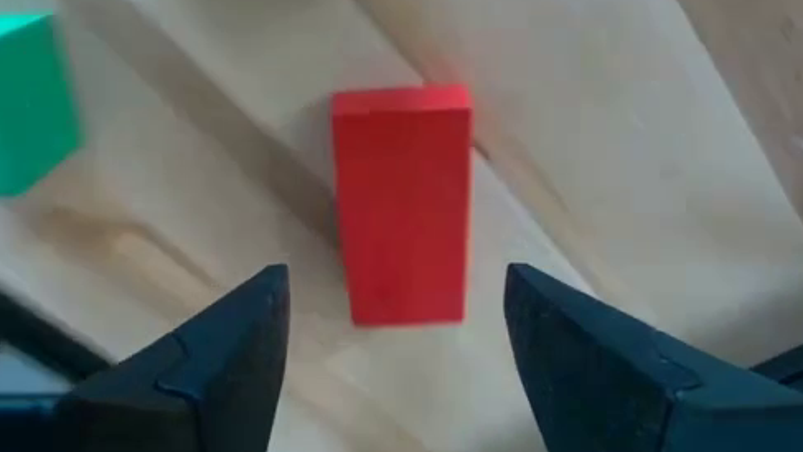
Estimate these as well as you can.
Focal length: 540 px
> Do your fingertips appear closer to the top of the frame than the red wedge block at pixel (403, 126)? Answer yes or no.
No.
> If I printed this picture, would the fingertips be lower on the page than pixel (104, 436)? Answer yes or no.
No.
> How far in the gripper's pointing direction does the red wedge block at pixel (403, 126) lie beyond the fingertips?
0.7 in.
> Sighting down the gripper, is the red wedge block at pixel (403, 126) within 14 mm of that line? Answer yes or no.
No.
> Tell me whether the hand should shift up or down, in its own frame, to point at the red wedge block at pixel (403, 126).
Up.
